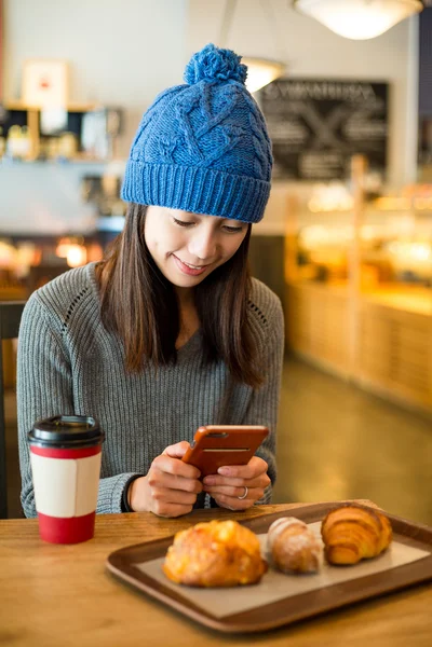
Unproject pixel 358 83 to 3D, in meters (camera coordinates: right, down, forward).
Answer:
(1.49, -2.51, 8.60)

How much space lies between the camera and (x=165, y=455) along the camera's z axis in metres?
1.27

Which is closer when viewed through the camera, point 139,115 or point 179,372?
point 179,372

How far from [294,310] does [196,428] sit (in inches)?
264

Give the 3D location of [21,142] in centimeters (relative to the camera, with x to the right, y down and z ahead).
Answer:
(-180, -167, 758)

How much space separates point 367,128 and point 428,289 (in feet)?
9.15

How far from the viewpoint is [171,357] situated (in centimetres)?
164

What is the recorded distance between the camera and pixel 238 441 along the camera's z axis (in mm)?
1183

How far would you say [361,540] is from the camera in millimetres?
1039

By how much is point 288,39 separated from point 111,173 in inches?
89.9

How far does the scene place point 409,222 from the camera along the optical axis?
707cm

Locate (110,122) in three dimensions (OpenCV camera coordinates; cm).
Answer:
(-99, -190, 777)

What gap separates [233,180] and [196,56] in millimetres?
245

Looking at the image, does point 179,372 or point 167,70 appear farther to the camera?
point 167,70

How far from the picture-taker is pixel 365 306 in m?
6.71

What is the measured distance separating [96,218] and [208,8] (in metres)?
2.37

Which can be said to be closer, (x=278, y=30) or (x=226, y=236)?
(x=226, y=236)

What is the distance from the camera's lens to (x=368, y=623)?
35.5 inches

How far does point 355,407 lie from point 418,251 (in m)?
1.36

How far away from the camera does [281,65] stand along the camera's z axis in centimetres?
550

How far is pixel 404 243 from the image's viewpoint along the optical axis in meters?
6.58
